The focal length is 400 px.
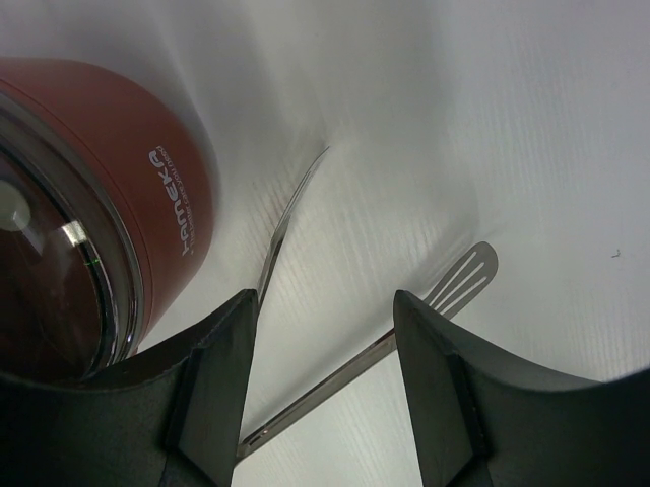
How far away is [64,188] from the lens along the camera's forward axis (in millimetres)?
127

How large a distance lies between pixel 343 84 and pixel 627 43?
5.24 inches

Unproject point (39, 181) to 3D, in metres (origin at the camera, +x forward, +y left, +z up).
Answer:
(0.123, 0.091, 0.021)

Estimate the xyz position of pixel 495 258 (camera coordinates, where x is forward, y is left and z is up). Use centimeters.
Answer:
(23.4, -9.8, -0.6)

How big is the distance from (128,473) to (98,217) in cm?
10.0

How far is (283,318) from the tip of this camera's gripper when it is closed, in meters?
0.13

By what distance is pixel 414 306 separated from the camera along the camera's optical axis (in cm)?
12.5

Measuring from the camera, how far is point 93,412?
0.05 m

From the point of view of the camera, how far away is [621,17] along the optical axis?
179 millimetres

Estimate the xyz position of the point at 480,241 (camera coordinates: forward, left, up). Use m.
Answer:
(0.231, -0.088, 0.003)

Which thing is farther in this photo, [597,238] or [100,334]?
[597,238]

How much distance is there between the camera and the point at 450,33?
189 millimetres

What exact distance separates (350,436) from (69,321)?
230mm

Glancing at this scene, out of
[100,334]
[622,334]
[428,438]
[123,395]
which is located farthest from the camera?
[622,334]

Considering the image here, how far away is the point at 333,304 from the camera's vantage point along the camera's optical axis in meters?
0.26

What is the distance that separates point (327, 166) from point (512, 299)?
0.457 feet

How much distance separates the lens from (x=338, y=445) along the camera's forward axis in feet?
1.03

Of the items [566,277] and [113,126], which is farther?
[566,277]

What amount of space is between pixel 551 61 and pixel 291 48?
0.13m

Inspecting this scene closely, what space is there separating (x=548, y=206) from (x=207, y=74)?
7.80 inches

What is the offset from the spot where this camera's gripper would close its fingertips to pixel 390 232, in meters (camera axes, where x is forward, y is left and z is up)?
(0.086, -0.038, 0.028)

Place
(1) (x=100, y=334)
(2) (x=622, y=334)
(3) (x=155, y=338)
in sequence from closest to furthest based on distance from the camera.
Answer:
(1) (x=100, y=334) < (2) (x=622, y=334) < (3) (x=155, y=338)

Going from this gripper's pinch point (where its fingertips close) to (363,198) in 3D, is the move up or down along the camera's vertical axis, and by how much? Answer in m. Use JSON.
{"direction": "up", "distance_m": 0.048}

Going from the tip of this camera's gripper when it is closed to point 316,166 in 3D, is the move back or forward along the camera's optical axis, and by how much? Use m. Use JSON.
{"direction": "forward", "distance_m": 0.074}

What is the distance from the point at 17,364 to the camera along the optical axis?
0.521 ft

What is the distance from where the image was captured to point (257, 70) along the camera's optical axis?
0.21 metres

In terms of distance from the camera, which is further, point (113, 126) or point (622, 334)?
point (622, 334)
